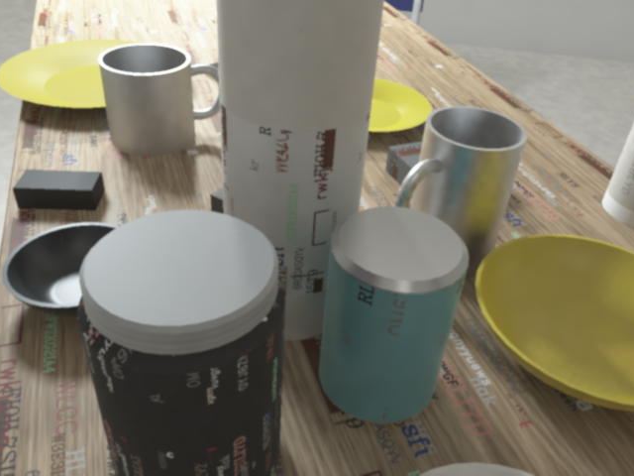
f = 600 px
Taking depth into account, pixel (65,55) and the mug at (467,175) are 571 mm apart.
The distance from the camera to the box at (59,189) is 499 mm.
From the lens, the can at (388,311) is about 298 mm away.
Subtracting the depth of pixel (414,244) from that of the mug at (467,175) gives 100 mm.
